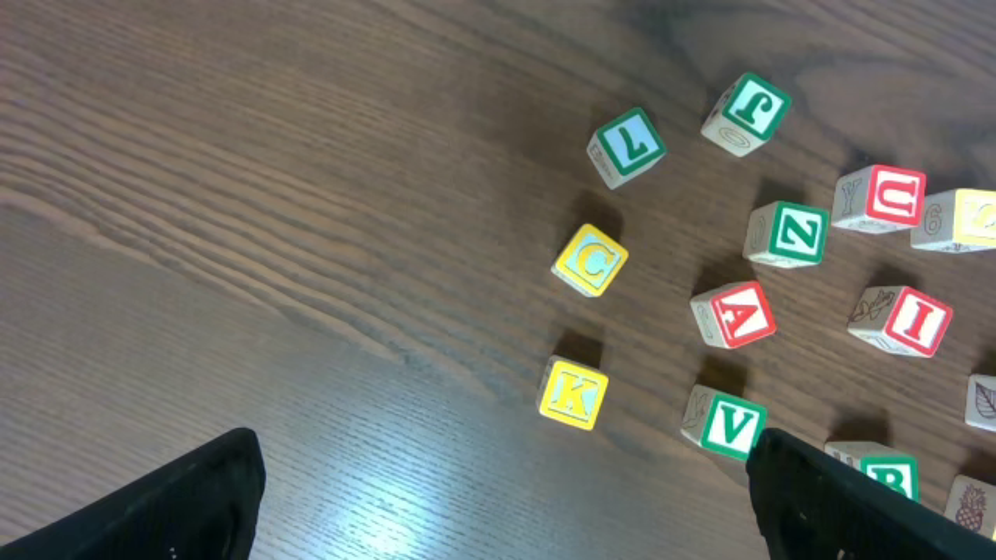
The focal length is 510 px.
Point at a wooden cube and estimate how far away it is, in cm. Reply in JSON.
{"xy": [900, 319], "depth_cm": 26.8}
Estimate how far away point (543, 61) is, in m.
0.31
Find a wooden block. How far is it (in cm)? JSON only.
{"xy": [627, 148], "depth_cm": 27.4}
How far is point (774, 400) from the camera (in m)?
0.29
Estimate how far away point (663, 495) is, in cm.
29.2
